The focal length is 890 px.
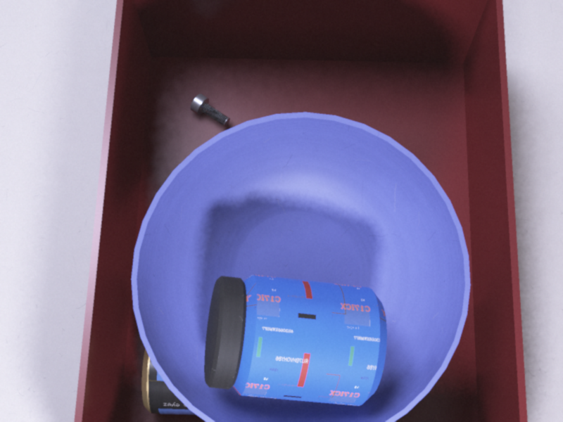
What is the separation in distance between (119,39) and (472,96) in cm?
26.6

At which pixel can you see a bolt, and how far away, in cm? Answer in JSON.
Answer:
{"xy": [208, 110], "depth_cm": 69.4}

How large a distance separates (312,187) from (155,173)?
0.569 ft

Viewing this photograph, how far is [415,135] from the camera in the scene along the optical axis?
69.7 cm

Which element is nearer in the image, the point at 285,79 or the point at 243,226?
the point at 243,226

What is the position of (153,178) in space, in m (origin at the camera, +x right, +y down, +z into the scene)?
(-0.098, -0.025, 0.687)

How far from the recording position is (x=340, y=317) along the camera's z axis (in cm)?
49.6

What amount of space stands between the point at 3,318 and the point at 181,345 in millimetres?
185

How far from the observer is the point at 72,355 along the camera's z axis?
25.45 inches

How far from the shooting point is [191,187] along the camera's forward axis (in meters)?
0.53

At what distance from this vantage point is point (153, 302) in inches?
20.85

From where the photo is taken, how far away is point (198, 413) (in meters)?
0.51

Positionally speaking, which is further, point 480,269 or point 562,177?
point 562,177

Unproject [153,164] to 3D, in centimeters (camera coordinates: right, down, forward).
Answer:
(-9.9, -3.6, 69.1)

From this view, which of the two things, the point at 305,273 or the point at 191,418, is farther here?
the point at 191,418

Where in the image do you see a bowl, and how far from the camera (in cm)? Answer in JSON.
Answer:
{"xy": [306, 229], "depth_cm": 56.3}

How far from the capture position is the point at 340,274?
1.852ft

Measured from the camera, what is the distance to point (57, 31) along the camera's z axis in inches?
28.84

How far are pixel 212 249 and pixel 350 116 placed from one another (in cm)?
20.0
